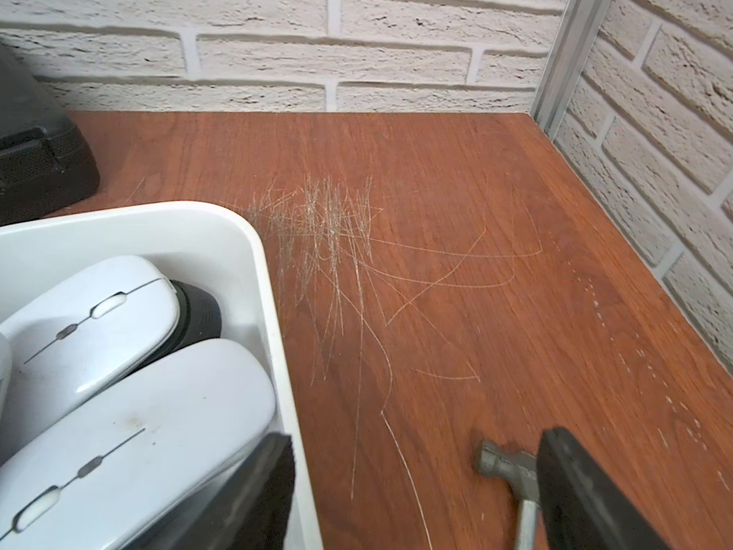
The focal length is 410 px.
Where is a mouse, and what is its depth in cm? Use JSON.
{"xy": [85, 487], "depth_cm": 15.1}
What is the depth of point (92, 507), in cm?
14.8
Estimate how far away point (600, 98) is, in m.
0.485
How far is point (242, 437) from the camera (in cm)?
17.6
